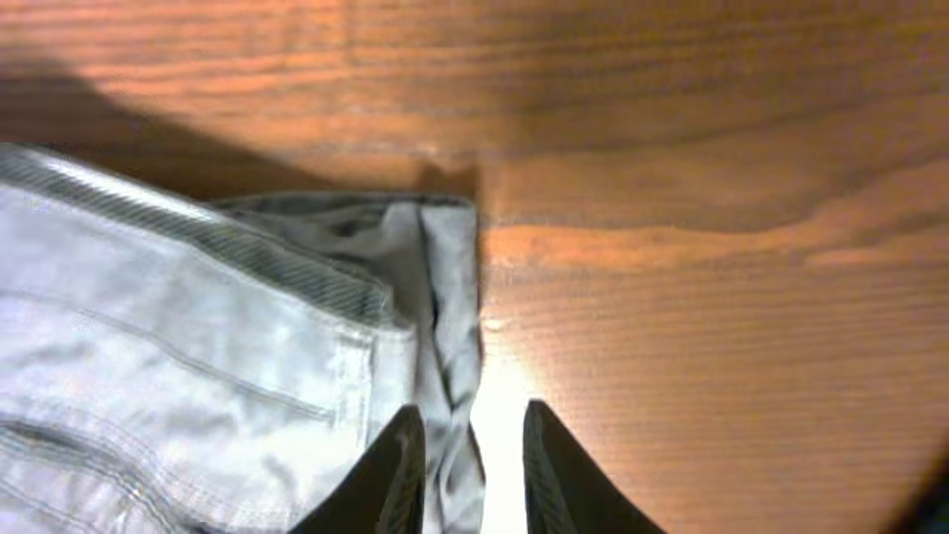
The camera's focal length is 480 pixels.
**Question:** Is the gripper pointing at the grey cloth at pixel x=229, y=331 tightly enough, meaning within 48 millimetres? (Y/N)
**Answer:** N

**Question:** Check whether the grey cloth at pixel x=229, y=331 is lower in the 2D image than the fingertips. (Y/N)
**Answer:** N

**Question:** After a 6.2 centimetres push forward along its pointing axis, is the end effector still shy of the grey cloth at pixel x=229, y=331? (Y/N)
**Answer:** Y

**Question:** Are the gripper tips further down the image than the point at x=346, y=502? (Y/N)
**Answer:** N

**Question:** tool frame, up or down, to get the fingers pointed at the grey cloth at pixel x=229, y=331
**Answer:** down

